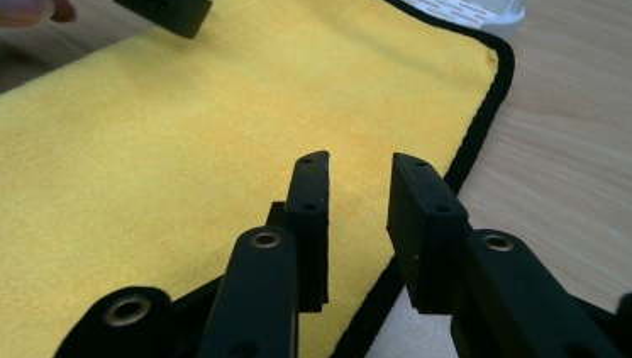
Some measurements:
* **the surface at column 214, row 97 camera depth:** 0.19 metres
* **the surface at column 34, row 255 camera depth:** 0.12 metres
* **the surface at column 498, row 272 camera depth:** 0.06 metres
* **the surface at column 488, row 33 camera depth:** 0.24 metres
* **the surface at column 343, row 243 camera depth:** 0.14 metres
